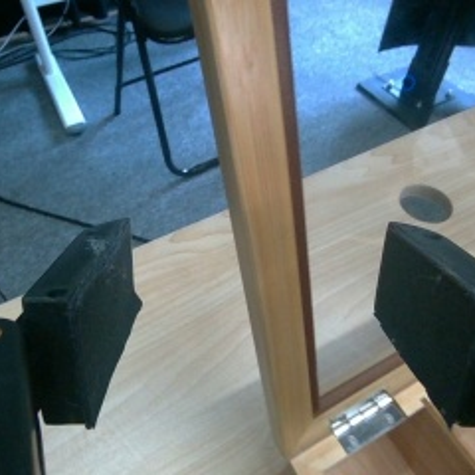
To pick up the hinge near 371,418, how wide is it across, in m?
0.020 m
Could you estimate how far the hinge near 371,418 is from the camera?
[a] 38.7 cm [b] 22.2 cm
b
